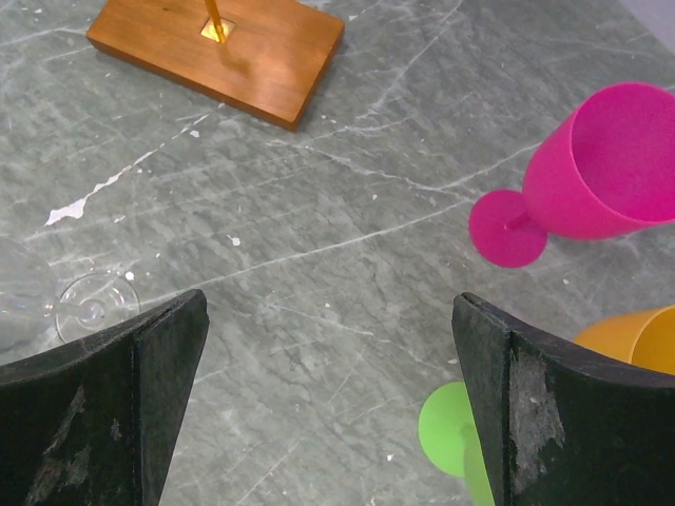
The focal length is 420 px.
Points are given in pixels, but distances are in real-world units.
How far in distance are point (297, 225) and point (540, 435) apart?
30.4cm

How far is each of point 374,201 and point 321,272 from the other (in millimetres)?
82

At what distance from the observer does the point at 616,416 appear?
64 mm

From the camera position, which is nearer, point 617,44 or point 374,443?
point 374,443

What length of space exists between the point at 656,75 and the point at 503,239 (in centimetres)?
25.6

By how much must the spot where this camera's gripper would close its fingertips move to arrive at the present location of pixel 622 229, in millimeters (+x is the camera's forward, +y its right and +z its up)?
(82, 159, 28)

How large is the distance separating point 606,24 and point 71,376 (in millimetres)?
559

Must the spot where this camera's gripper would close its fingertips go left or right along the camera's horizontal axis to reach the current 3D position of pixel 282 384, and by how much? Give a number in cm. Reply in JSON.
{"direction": "left", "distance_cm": 4.9}

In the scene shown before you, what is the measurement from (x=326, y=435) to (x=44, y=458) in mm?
297

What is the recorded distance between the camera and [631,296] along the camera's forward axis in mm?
377

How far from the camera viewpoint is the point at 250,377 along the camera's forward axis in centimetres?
34.3

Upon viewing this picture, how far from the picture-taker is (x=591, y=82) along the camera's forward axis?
42.3cm

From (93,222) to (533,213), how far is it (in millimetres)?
359

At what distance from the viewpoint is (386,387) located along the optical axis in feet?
1.140

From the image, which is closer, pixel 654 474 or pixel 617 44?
pixel 654 474

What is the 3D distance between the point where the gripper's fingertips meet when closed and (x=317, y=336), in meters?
0.212

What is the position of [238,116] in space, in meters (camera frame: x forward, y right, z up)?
(0.392, -0.101, 0.126)

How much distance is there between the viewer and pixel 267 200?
1.233 feet

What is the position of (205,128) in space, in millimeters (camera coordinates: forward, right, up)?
(387, -132, 114)

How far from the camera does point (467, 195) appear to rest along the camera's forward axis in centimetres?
38.9

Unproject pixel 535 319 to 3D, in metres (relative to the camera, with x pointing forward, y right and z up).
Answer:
(0.367, 0.169, -0.062)

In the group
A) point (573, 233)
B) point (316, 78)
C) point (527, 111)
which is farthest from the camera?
point (527, 111)

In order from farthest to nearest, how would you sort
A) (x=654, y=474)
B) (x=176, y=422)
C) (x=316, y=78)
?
(x=316, y=78), (x=176, y=422), (x=654, y=474)

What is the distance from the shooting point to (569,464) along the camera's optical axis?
0.251ft

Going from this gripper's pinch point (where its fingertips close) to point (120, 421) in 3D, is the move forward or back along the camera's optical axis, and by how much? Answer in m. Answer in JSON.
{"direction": "back", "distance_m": 0.061}

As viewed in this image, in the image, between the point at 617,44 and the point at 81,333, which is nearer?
the point at 81,333

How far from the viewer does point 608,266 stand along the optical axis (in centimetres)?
38.2
